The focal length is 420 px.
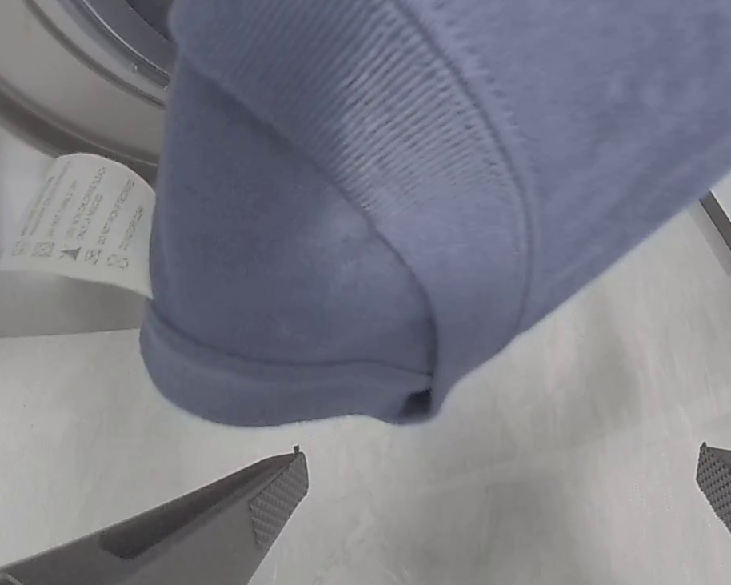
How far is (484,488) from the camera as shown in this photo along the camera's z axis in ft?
1.708

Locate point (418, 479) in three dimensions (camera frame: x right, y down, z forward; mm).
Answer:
(56, 231, 495)

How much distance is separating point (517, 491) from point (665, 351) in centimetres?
66.7

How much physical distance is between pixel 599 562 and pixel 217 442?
1.883 feet

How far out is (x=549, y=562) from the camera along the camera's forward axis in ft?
1.624

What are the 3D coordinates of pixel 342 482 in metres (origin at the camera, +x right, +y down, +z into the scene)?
(-0.033, 0.213, 0.461)

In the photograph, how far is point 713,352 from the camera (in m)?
1.024

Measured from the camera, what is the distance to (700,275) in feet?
4.176

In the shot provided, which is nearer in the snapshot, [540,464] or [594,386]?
[540,464]

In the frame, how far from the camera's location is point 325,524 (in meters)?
0.431

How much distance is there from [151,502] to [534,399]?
0.541 m

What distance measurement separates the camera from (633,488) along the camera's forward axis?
0.620 m

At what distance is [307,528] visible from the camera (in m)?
0.423

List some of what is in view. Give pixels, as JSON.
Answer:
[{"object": "hanging hem", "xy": [285, 356]}]

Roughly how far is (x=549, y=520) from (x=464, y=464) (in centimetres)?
17.0

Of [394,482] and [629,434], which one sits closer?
[394,482]

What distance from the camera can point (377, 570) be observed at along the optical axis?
42.5 centimetres

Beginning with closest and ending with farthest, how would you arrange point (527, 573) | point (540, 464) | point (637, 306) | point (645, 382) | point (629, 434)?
point (527, 573)
point (540, 464)
point (629, 434)
point (645, 382)
point (637, 306)
